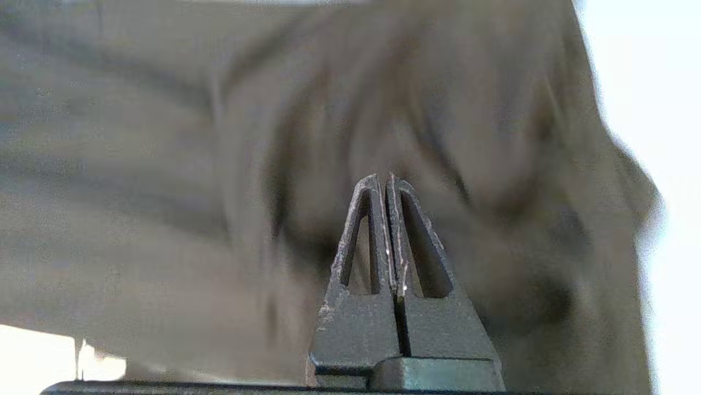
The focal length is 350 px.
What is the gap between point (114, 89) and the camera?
0.690 feet

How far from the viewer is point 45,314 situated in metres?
0.20

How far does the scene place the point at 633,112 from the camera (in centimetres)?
18.5

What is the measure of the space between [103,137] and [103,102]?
0.02 meters

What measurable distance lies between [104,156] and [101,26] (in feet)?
0.25

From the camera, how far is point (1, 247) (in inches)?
7.95

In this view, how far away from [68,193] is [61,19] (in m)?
0.10

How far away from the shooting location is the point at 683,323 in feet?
0.59

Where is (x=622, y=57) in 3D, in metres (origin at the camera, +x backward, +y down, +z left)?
(-0.183, -0.074, -0.142)

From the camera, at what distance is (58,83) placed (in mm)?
210

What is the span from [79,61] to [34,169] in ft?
0.23

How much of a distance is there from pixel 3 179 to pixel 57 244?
53 mm

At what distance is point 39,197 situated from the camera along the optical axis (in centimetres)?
20.5

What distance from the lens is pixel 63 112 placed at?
21.1 cm

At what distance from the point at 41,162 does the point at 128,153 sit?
56 mm

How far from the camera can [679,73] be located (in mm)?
179

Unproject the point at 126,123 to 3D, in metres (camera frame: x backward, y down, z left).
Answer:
(-0.207, -0.045, 0.134)

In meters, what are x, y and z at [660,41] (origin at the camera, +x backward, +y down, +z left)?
(-0.179, -0.080, -0.158)
